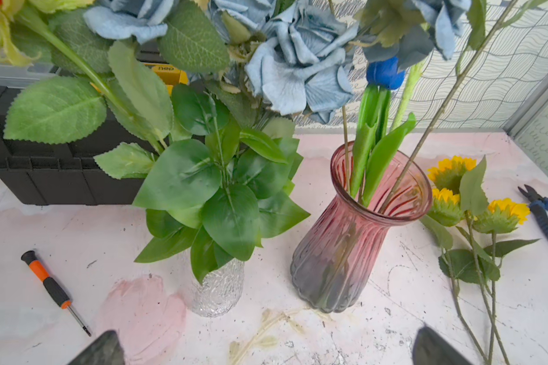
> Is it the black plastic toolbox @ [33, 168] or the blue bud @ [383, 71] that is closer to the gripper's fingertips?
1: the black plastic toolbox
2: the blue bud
2: the blue bud
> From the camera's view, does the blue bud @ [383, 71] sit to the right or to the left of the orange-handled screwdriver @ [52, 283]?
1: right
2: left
1: right
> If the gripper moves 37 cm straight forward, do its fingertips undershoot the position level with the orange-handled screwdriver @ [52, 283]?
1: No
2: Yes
1: No
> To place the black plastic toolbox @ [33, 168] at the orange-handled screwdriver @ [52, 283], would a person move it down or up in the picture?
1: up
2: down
2: down
